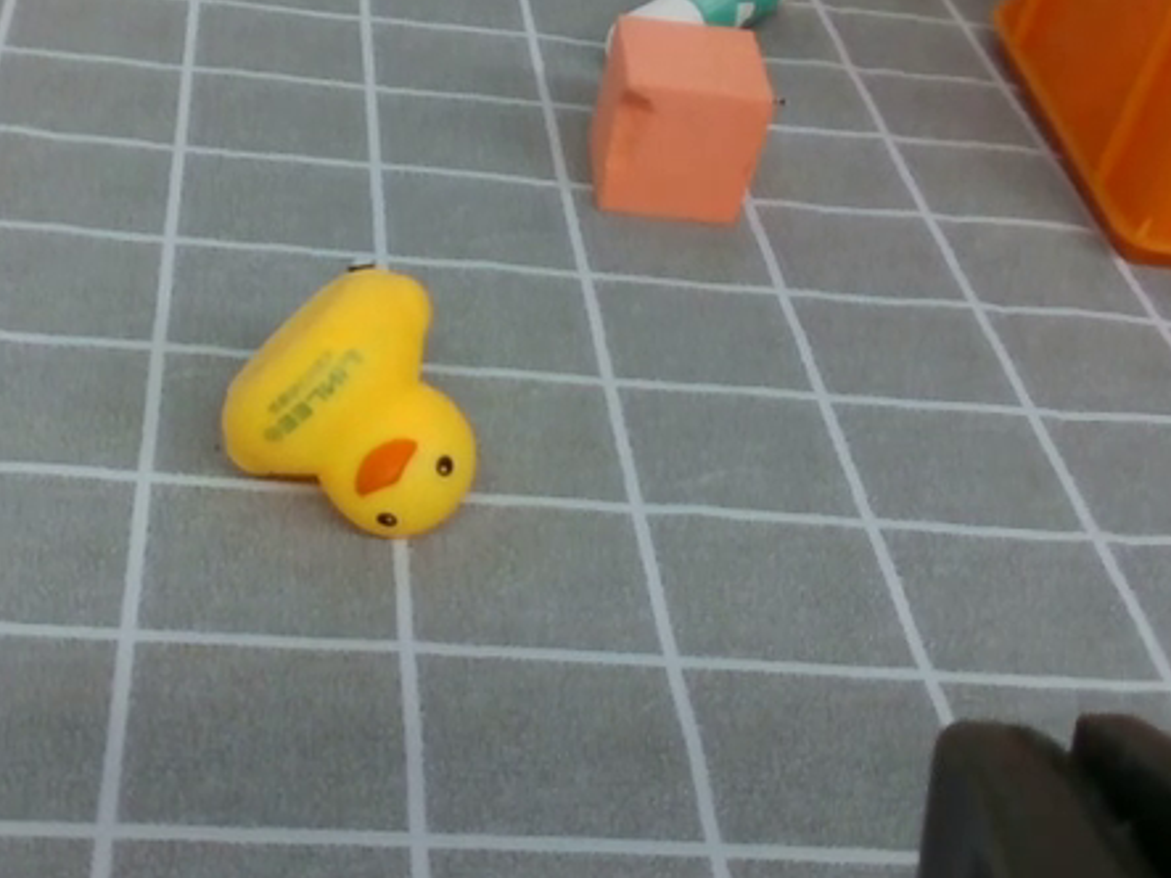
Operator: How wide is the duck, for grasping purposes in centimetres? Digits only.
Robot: 4.6
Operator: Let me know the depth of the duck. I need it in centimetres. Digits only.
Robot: 29.6
